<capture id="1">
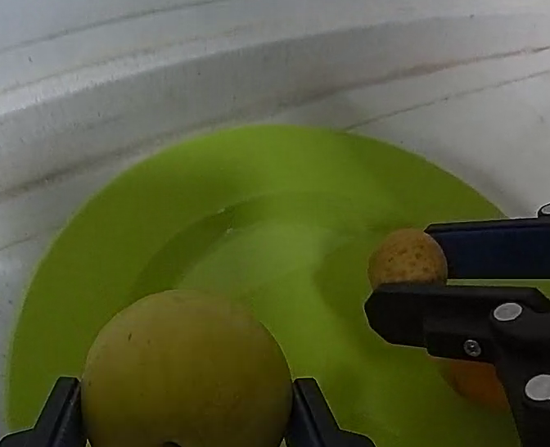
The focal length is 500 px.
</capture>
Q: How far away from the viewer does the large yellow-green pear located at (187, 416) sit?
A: about 9.0 cm
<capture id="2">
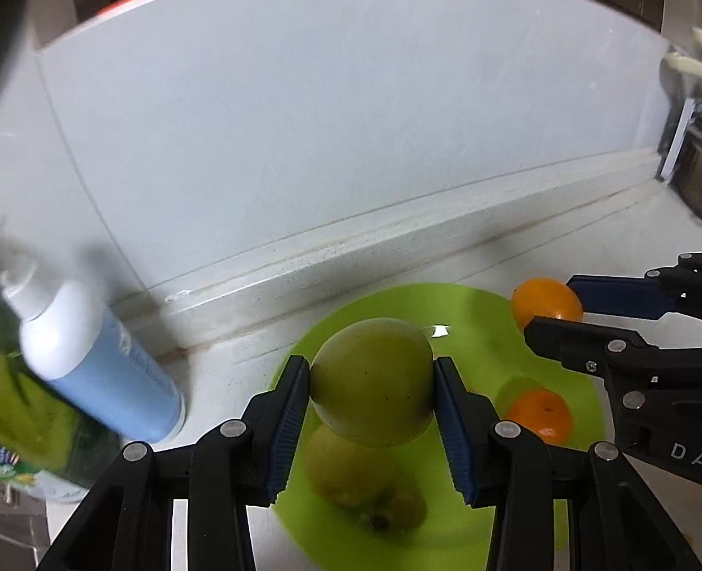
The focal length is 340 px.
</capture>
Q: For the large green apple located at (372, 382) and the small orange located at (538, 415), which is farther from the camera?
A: the small orange
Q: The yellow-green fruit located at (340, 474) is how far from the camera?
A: about 15.1 cm
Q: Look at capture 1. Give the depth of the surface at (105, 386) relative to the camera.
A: about 9.4 cm
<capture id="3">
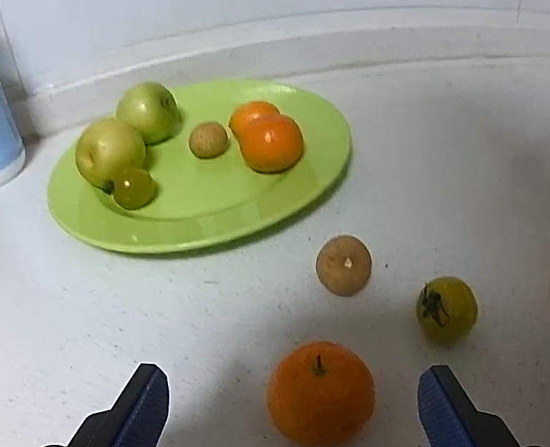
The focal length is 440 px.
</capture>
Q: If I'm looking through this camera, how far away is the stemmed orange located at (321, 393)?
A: about 14.2 cm
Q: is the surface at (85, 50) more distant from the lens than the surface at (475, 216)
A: yep
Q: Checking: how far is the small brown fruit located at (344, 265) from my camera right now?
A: about 20.3 cm
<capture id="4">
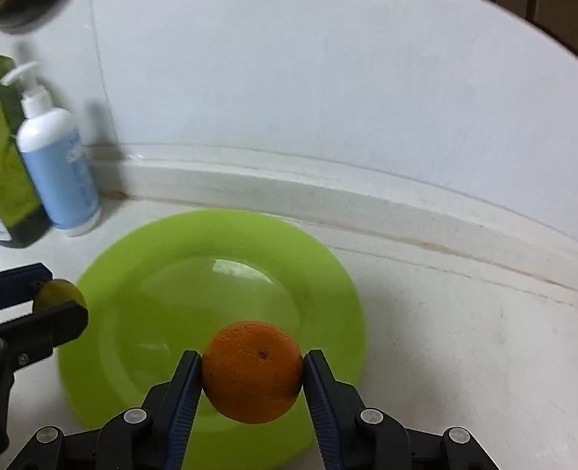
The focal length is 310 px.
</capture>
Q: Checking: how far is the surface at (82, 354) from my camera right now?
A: about 16.3 cm
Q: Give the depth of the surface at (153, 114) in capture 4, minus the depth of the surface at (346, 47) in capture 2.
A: 10.1 cm
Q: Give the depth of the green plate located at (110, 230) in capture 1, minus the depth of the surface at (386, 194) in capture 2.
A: -7.8 cm
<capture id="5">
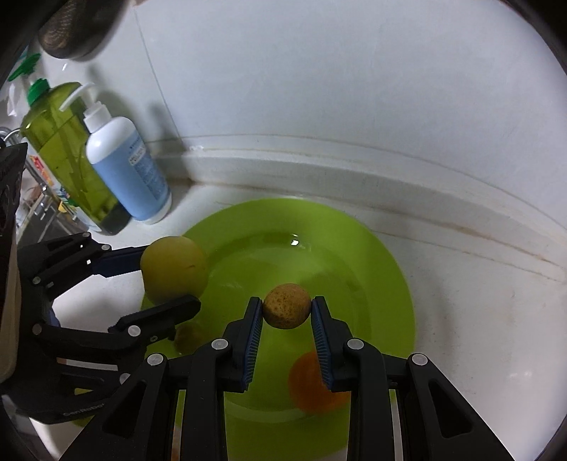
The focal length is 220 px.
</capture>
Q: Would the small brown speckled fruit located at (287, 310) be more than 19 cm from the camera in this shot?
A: nope
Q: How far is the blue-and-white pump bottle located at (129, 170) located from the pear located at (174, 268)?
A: about 13.1 cm
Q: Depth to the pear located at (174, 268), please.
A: about 12.0 cm
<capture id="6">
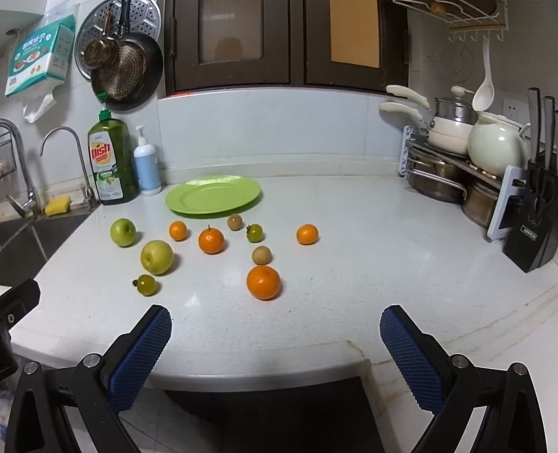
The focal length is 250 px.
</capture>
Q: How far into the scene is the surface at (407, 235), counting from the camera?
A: about 43.6 cm
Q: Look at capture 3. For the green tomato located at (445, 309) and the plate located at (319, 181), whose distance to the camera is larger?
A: the plate
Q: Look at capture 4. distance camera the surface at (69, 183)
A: about 23.1 cm
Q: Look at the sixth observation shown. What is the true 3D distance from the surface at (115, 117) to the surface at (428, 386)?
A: about 81.5 cm
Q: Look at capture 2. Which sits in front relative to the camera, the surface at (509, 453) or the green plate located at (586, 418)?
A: the surface at (509, 453)
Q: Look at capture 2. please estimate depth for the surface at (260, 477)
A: about 6.6 cm
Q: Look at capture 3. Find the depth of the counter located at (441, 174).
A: about 29.0 cm
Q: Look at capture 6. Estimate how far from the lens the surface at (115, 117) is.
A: about 57.1 cm
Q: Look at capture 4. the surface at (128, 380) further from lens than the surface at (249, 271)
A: nope
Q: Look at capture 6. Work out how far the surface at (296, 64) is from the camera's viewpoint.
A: about 63.3 cm
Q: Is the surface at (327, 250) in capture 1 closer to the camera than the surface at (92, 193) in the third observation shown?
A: yep
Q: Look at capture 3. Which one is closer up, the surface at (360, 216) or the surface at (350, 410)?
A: the surface at (350, 410)
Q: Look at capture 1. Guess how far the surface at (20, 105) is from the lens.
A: about 17.9 cm
